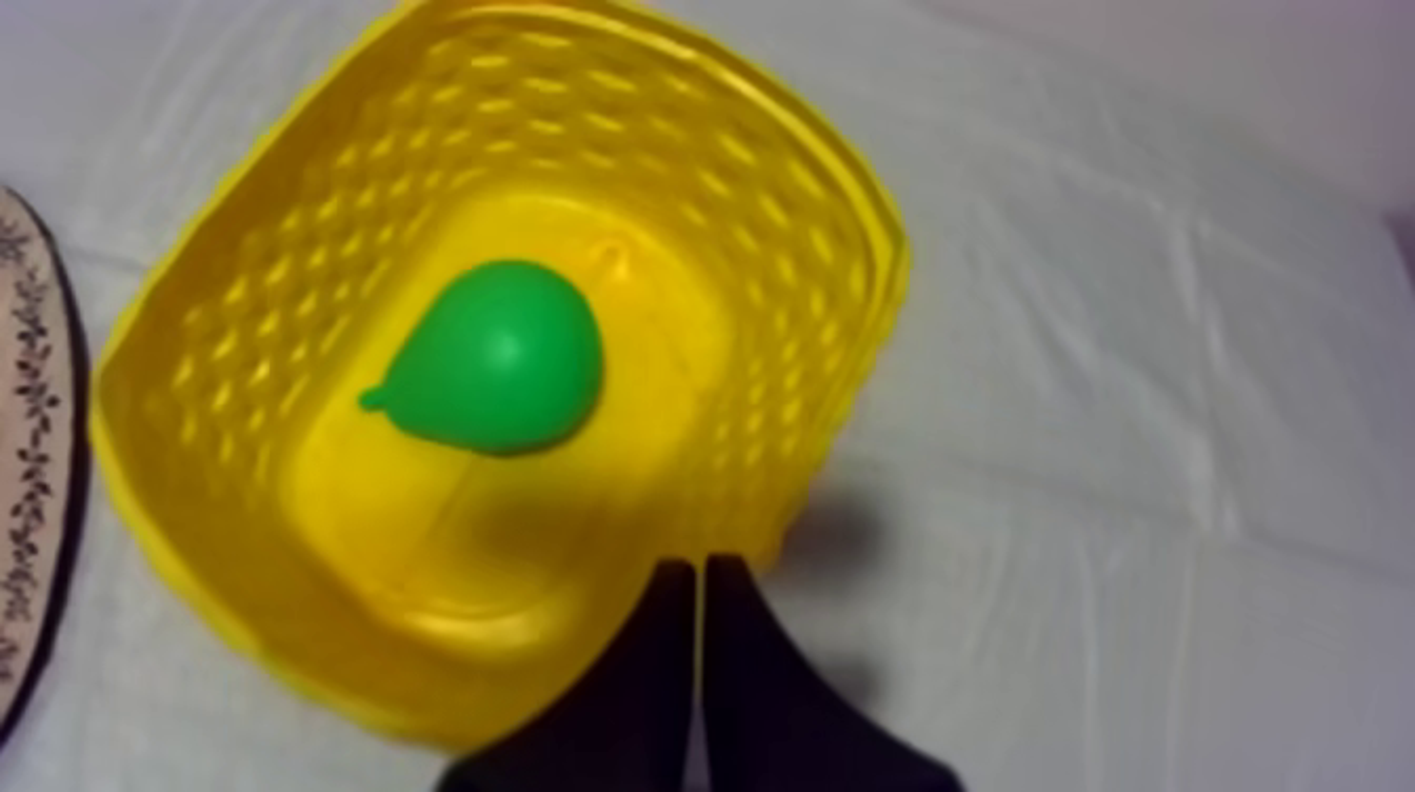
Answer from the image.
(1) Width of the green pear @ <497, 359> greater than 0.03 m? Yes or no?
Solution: Yes
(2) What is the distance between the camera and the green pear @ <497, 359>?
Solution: Around 25.6 cm
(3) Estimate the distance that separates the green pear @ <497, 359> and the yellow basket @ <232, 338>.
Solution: Around 8.7 cm
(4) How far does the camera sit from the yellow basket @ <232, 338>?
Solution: Around 21.5 cm
